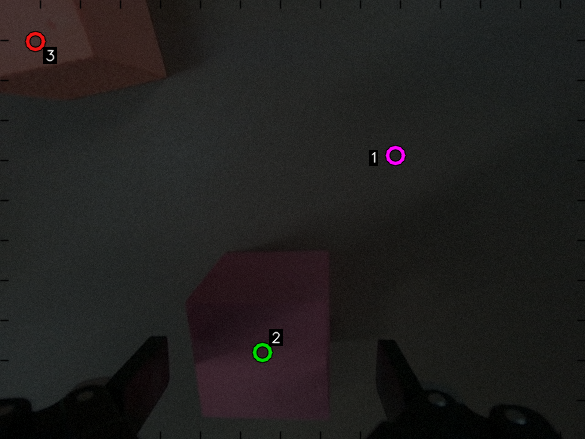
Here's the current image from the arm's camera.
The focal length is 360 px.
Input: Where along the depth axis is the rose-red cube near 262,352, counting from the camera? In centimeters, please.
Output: 15.1
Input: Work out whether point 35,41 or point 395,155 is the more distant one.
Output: point 395,155
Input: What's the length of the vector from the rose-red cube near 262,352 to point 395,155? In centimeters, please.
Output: 11.4
